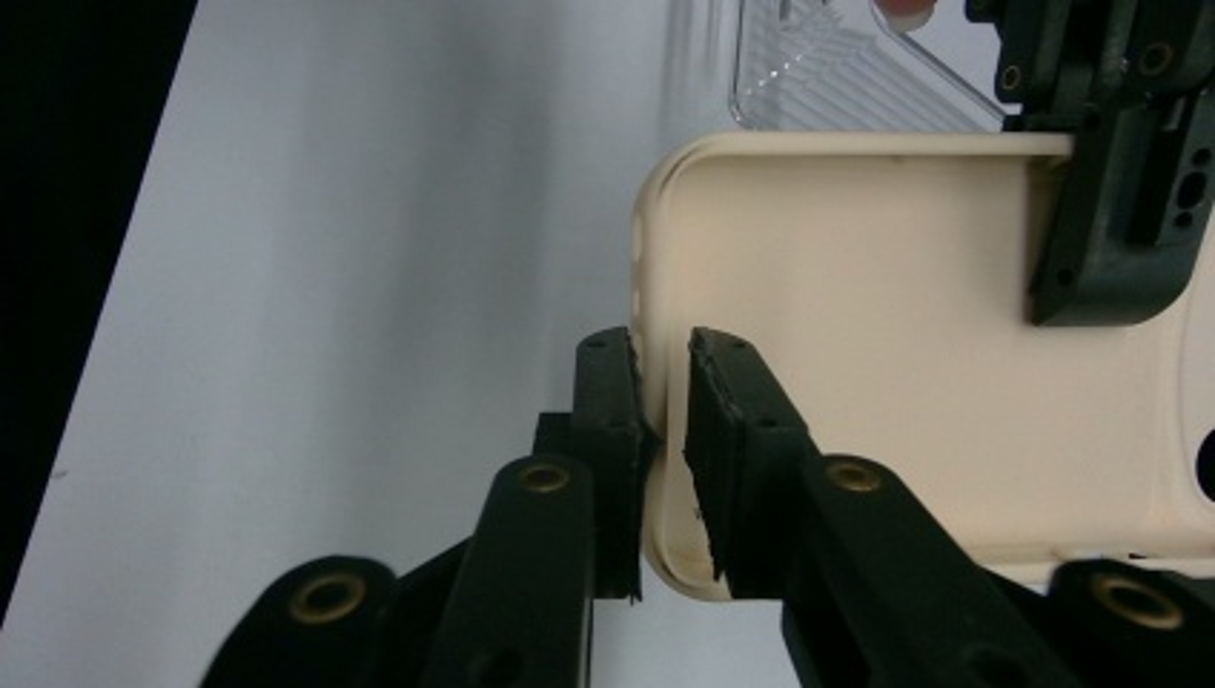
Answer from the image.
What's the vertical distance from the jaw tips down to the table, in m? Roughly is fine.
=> 0.09 m
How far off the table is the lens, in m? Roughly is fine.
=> 0.18 m
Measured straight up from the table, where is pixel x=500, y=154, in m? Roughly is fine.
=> 0.00 m
